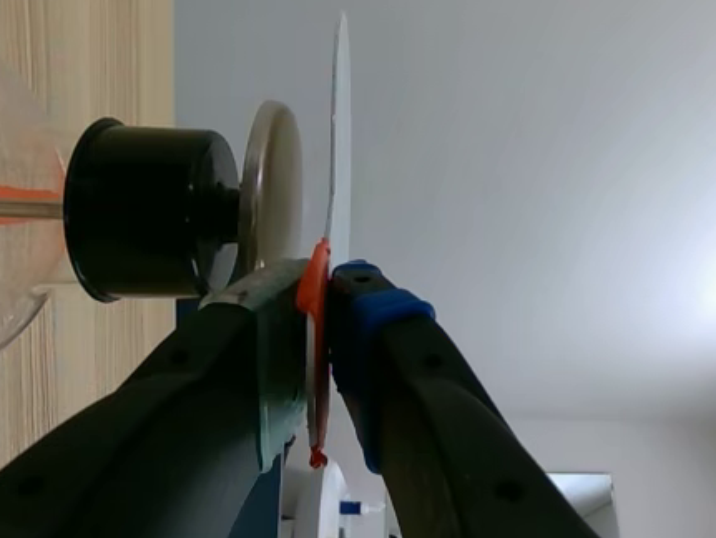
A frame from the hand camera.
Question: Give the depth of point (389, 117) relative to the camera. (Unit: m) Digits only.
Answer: 1.302

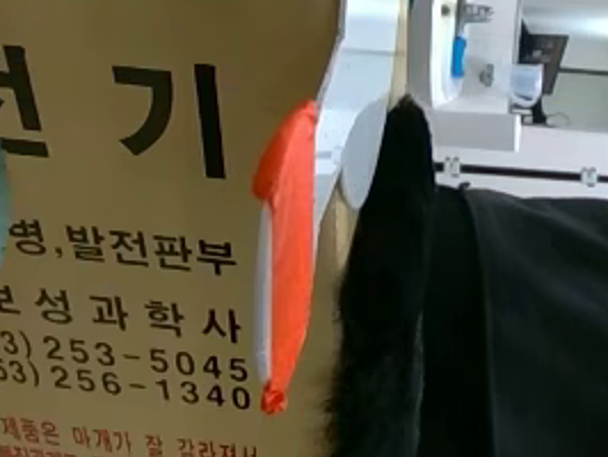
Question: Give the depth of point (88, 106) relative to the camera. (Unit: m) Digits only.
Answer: 0.141

